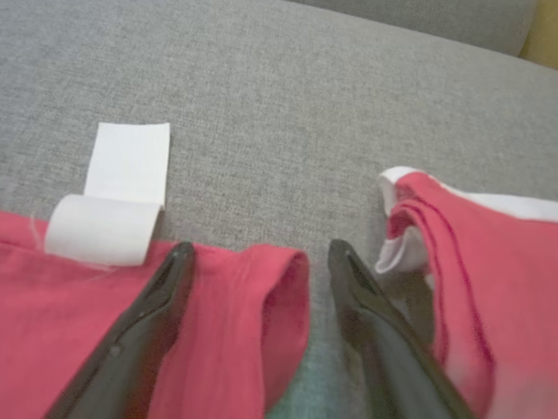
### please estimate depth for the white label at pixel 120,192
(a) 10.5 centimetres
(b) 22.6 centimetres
a

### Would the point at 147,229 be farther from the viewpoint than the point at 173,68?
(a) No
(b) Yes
a

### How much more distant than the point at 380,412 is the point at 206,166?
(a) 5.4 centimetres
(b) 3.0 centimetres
a

